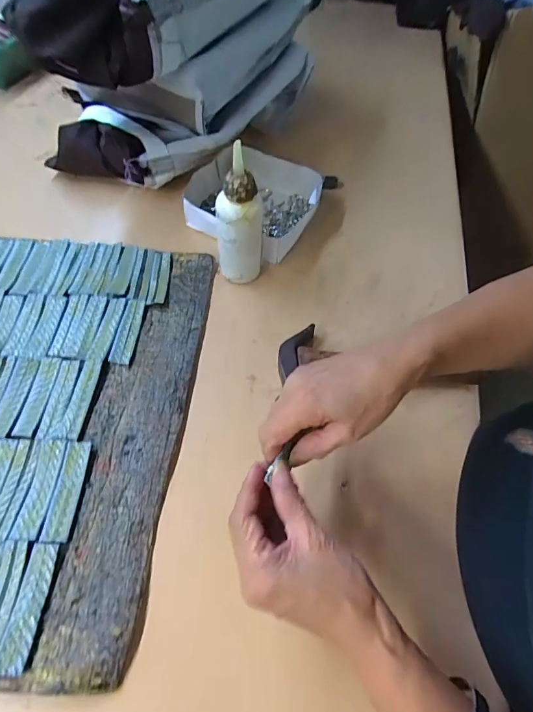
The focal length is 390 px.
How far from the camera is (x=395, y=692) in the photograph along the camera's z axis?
0.666 feet

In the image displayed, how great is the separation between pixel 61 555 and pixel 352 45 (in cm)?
95.5

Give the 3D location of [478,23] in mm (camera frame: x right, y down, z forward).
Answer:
(388, -607, 729)

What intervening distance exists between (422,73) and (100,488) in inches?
40.61

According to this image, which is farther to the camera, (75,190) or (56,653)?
(75,190)

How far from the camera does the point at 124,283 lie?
1.413 feet

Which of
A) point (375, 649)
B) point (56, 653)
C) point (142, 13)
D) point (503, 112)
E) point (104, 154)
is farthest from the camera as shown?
point (503, 112)

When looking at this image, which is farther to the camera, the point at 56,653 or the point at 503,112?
the point at 503,112

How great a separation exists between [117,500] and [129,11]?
1.384 ft

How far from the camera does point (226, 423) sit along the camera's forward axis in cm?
35.8

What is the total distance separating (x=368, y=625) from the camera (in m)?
0.209

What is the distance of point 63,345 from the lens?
1.273 feet

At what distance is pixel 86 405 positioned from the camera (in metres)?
0.353

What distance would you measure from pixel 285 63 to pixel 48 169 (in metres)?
0.343

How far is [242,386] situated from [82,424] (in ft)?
0.475

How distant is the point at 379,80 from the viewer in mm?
841

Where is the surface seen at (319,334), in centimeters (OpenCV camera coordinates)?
(5.7, -2.2, 41.6)

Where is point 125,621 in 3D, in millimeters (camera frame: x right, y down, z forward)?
(-97, 184, 270)

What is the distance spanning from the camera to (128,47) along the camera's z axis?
0.373 metres

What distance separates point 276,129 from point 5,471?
58.5 centimetres

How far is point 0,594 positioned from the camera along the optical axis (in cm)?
27.4

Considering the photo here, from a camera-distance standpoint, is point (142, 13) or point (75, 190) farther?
point (75, 190)

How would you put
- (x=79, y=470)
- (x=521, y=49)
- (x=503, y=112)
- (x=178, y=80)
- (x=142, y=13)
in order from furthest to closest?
(x=503, y=112)
(x=521, y=49)
(x=178, y=80)
(x=142, y=13)
(x=79, y=470)
